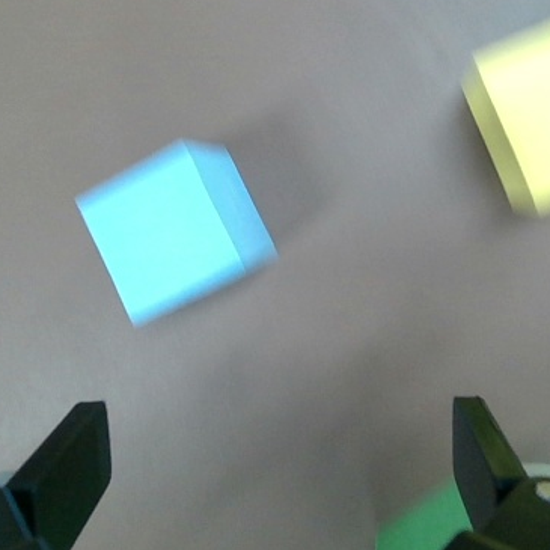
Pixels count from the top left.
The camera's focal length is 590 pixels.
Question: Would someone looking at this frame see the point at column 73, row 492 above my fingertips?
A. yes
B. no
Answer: B

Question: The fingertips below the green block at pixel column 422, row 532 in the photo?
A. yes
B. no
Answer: B

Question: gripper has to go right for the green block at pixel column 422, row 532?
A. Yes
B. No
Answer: A

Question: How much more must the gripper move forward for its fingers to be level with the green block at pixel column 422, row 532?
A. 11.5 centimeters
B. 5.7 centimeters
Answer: A

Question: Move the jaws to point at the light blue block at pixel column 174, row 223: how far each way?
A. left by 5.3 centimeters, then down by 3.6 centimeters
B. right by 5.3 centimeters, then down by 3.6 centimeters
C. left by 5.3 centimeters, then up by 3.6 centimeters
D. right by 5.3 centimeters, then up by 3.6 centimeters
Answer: C

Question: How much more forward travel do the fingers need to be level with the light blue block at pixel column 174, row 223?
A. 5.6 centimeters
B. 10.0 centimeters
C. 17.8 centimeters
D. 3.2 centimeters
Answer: B

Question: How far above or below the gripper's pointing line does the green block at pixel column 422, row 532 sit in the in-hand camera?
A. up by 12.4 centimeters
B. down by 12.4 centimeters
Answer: B

